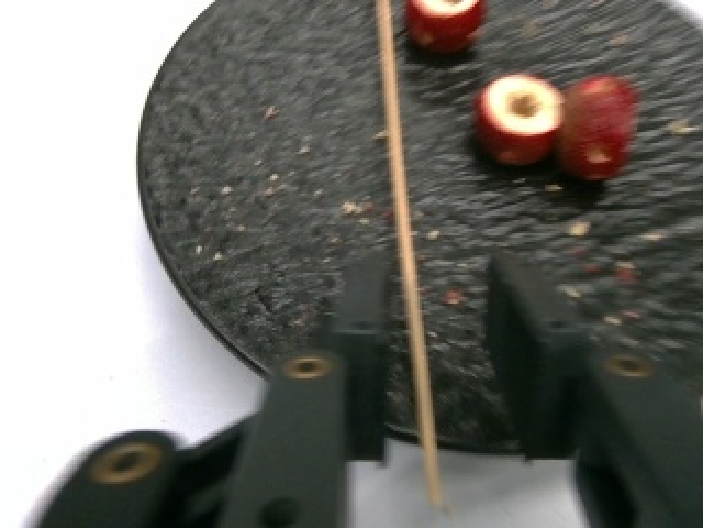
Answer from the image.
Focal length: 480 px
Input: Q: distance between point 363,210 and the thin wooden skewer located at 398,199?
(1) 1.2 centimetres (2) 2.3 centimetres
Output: (1) 1.2 centimetres
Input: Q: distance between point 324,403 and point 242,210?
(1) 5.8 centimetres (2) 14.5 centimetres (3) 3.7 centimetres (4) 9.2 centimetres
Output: (4) 9.2 centimetres
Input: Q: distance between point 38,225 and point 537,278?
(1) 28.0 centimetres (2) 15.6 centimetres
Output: (2) 15.6 centimetres
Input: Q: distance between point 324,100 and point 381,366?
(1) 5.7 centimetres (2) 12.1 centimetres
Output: (2) 12.1 centimetres
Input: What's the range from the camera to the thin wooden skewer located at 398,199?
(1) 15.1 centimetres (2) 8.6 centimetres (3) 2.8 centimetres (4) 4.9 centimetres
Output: (1) 15.1 centimetres
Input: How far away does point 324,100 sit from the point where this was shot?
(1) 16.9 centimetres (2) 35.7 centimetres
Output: (1) 16.9 centimetres
